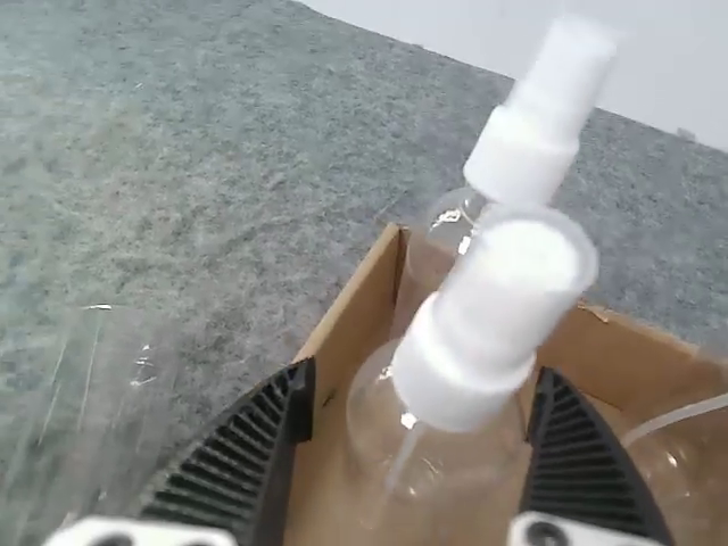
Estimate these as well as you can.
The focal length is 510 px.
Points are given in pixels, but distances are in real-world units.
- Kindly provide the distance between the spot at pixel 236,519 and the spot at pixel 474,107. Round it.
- 0.30 m
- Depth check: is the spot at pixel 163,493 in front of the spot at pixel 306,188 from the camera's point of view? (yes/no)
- Yes
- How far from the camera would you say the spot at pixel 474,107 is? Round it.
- 0.33 m
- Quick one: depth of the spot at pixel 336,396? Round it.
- 0.22 m
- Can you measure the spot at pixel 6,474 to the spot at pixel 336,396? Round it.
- 0.12 m
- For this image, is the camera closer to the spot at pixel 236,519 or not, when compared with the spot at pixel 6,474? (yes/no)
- Yes
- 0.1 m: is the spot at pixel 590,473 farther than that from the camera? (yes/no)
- No
